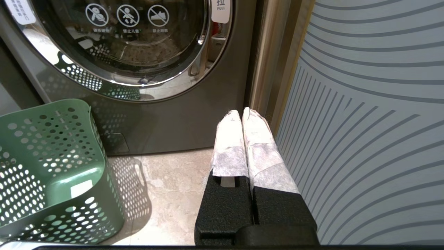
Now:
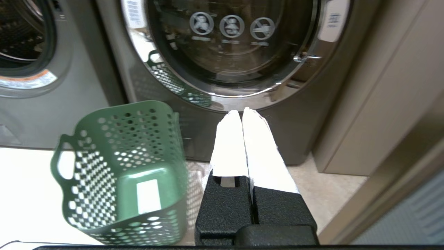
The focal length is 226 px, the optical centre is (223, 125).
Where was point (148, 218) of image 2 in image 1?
[64, 210]
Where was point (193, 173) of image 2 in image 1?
[130, 167]
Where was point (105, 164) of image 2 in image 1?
[26, 172]
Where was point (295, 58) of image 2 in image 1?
[199, 41]
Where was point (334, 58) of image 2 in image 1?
[233, 38]
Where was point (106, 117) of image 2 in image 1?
[17, 122]
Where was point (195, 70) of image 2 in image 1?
[104, 62]
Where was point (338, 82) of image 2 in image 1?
[243, 60]
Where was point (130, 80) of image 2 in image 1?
[39, 80]
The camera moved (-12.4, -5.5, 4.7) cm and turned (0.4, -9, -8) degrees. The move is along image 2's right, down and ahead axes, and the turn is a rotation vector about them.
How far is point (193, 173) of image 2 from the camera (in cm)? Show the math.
Match in image 1: (130, 167)
Lens distortion: small
Corrected for the turn = (130, 167) rotated by (-0.4, 9, 8) degrees = (164, 156)
Parallax in x = 164 - 193 = -29 px
Pixels from centre = 164 - 223 = -59 px
Depth = (focal length · move right - pixels from centre · move ahead) / parallax = (226 · (-12.4) - (-59) · 4.7) / (-29) = (-2802.4 - (-277.3)) / (-29) = -2525.1 / (-29) = 87.1 cm
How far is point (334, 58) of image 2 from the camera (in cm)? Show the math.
Match in image 1: (233, 38)
Lens distortion: small
Corrected for the turn = (233, 38) rotated by (-0.4, 9, 8) degrees = (281, 43)
Parallax in x = 281 - 334 = -53 px
Pixels from centre = 281 - 223 = 58 px
Depth = (focal length · move right - pixels from centre · move ahead) / parallax = (226 · (-12.4) - 58 · 4.7) / (-53) = (-2802.4 - 272.6) / (-53) = -3075 / (-53) = 58.0 cm
